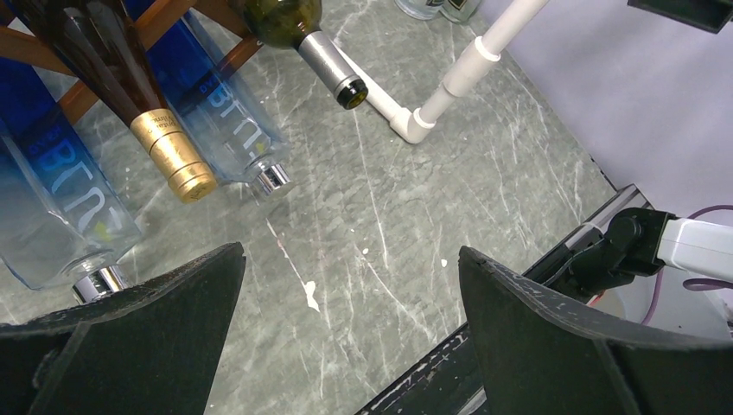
1. Scanning the gripper left-to-right across the camera view, does it line up with the dark open-mouthed bottle located at (85, 28) after or before crossing where it is now?
1) before 2) after
1)
2. Would the gold cap located at (159, 133) be cut away before the middle if you cropped the photo bit by bit from its left side?
1) no 2) yes
2)
